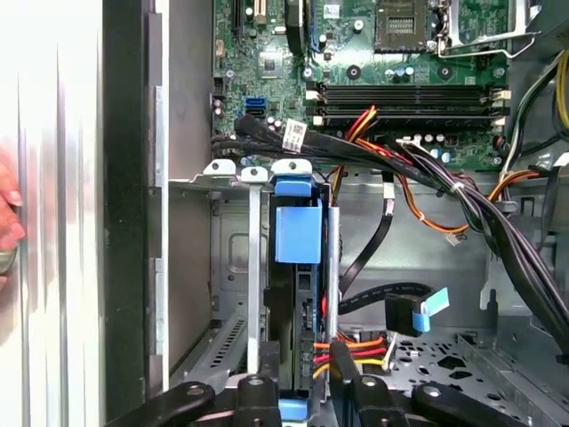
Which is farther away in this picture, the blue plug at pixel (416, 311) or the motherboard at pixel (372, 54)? the motherboard
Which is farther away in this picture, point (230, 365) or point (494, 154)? point (494, 154)
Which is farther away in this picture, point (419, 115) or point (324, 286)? point (419, 115)
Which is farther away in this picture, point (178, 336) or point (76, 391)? point (76, 391)
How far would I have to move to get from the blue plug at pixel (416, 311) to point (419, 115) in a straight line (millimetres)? 207 millimeters
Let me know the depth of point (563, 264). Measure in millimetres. 272 millimeters
